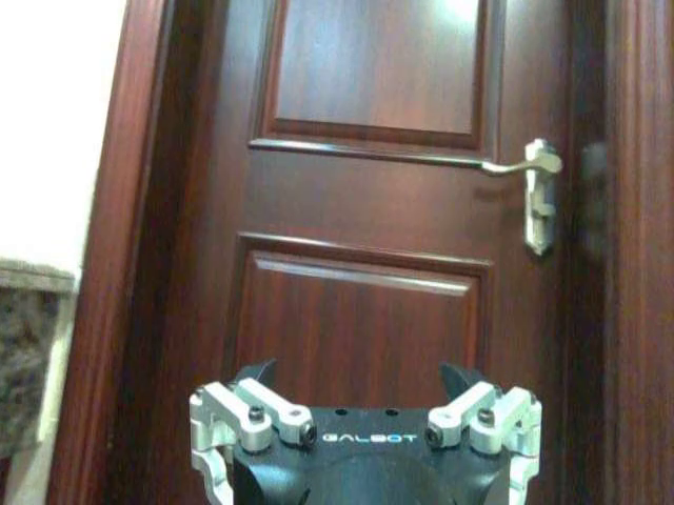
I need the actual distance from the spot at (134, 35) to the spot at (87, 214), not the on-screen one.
23 cm
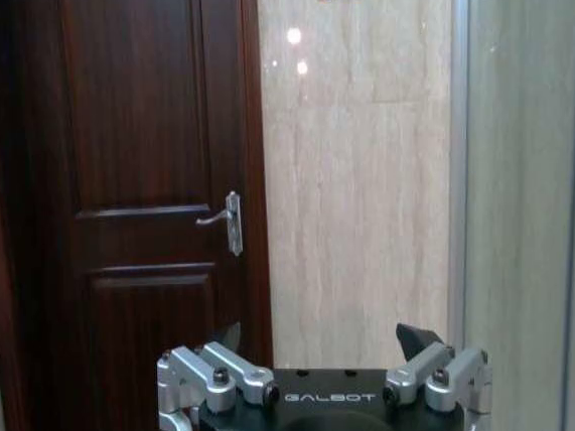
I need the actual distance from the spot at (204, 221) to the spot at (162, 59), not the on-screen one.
38 cm
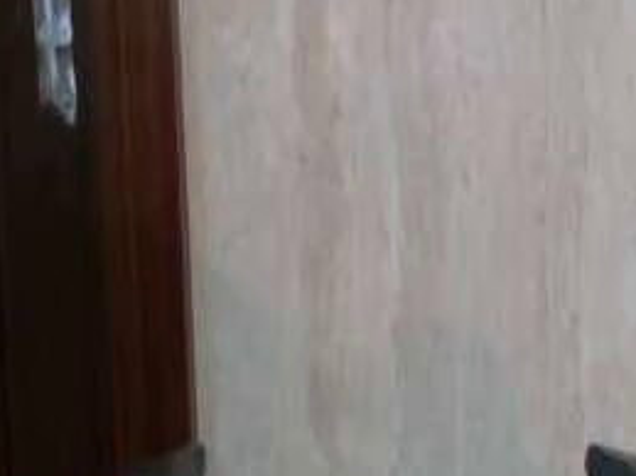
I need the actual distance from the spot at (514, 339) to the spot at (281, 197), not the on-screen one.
17 cm
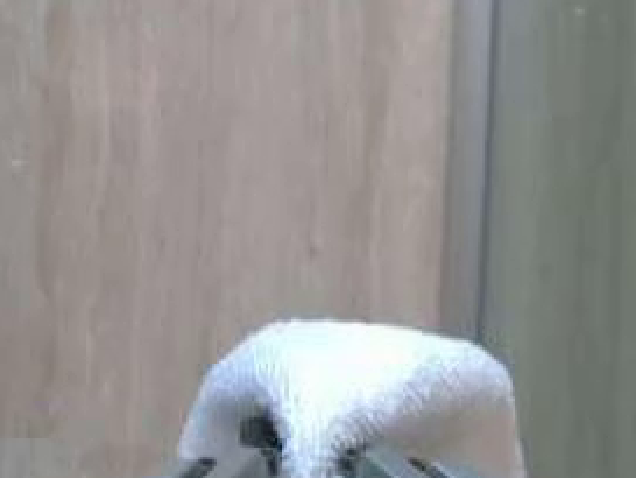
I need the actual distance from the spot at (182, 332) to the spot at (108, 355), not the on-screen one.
8 cm
